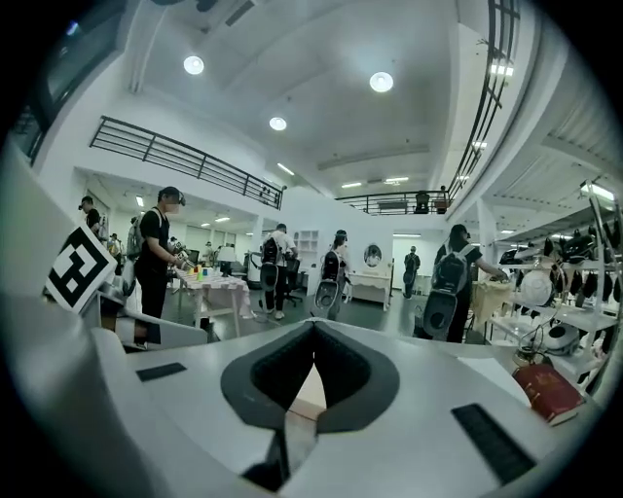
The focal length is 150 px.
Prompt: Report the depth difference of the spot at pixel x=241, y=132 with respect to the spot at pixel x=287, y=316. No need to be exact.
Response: 5 ft

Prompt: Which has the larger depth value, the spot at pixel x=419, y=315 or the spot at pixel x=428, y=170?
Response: The spot at pixel x=428, y=170

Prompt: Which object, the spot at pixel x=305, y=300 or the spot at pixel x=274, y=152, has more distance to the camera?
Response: The spot at pixel x=274, y=152

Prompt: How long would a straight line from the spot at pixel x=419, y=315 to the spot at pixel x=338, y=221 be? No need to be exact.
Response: 10 ft

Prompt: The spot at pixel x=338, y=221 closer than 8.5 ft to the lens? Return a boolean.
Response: False

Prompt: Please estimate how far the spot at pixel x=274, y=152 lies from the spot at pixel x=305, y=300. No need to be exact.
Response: 18 ft

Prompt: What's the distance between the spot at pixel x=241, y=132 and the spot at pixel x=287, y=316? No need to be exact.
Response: 19 ft

